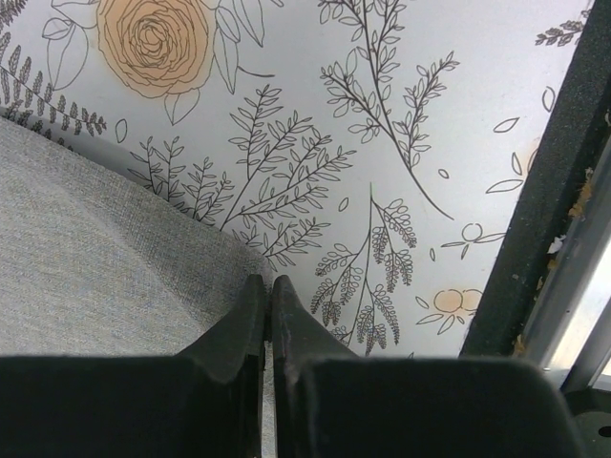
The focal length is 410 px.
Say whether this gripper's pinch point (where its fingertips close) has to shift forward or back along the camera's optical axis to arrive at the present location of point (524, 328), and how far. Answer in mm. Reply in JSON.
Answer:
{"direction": "forward", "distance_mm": 28}

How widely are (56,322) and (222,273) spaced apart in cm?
9.8

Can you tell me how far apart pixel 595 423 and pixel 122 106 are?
0.690ft

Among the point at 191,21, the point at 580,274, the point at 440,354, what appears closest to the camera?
the point at 191,21

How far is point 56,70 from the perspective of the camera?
0.137 metres

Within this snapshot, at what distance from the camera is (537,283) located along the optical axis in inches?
6.66

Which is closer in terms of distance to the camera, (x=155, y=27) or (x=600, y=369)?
(x=155, y=27)

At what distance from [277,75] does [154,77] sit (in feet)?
0.138

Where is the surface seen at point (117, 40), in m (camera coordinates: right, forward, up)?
(-0.061, 0.130, 0.062)

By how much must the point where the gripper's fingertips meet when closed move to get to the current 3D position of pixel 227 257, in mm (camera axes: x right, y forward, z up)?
(-18, 12, 9)

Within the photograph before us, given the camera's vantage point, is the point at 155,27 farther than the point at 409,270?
No

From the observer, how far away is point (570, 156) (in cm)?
14.4

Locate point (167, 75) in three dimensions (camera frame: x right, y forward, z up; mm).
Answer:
(-46, 134, 51)

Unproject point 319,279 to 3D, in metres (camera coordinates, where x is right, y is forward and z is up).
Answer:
(0.005, 0.162, -0.019)

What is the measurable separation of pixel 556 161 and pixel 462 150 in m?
0.038

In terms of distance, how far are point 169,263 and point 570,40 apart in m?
0.151

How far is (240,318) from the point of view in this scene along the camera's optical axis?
0.326 feet

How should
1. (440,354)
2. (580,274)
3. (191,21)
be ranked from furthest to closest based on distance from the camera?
(440,354) → (580,274) → (191,21)

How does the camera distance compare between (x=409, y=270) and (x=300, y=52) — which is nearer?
(x=300, y=52)

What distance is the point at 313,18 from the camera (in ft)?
0.397

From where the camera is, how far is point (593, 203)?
0.473ft

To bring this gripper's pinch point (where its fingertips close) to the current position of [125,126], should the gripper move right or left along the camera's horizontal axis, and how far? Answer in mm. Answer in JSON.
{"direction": "left", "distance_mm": 52}

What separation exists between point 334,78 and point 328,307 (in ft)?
0.286

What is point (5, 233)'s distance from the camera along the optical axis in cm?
17.2

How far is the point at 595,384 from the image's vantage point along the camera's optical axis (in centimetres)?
16.6

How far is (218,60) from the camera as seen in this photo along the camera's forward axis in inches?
5.09

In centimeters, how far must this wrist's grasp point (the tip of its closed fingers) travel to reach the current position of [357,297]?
3.7
